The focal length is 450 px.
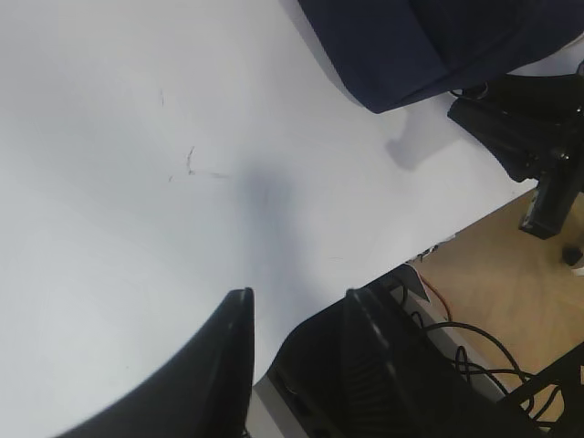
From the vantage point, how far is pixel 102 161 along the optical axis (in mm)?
341

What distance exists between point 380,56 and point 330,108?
71mm

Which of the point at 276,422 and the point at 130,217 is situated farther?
the point at 276,422

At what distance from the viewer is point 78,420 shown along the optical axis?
339 millimetres

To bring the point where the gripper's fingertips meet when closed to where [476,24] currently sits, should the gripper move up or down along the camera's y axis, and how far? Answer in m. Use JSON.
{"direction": "up", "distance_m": 0.132}

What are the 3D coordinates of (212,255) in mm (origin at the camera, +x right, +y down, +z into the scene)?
(-65, 42, 364)

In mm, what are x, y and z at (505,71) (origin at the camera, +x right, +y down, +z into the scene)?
(130, -80, 275)

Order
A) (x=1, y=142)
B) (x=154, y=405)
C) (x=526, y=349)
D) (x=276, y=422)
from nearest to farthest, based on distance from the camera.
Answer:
(x=154, y=405)
(x=1, y=142)
(x=276, y=422)
(x=526, y=349)

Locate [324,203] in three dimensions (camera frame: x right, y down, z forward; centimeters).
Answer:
(2.8, -0.1, 38.9)

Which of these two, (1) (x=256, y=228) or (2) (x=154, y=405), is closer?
(2) (x=154, y=405)

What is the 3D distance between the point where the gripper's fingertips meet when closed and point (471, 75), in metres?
0.23

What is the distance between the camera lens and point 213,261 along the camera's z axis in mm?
364

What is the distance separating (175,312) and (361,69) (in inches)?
9.60

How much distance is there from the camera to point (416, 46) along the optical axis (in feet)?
0.97

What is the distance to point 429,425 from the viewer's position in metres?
0.06

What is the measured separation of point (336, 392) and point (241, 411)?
0.74m

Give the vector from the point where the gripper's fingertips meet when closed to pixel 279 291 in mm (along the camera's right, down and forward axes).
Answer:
(-13, 42, 259)

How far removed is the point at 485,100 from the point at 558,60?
18.7 cm

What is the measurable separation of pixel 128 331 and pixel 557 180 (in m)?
0.32

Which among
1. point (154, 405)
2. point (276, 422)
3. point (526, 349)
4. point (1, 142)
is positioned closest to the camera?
point (154, 405)

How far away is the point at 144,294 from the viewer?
350 mm

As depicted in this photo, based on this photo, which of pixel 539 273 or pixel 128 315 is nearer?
pixel 128 315

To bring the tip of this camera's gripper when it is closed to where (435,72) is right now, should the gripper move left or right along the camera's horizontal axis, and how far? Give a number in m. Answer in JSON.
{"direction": "right", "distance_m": 0.093}

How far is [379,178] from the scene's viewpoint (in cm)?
40.3

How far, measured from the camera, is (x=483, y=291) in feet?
4.76

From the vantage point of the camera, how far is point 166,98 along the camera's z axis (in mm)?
353

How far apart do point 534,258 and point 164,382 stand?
166.1cm
